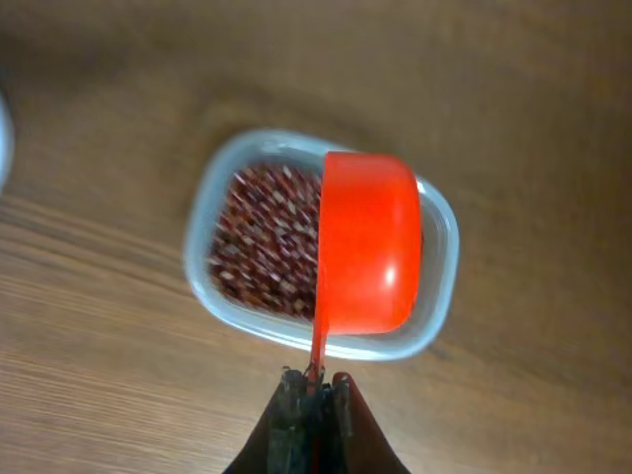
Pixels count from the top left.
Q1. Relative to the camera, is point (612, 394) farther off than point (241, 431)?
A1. yes

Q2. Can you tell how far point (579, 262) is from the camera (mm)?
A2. 380

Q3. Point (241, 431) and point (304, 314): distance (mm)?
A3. 101

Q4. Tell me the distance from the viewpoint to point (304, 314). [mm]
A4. 269

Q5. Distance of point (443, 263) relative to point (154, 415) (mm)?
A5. 214

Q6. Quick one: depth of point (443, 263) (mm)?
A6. 269

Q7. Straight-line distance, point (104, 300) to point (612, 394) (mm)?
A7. 425

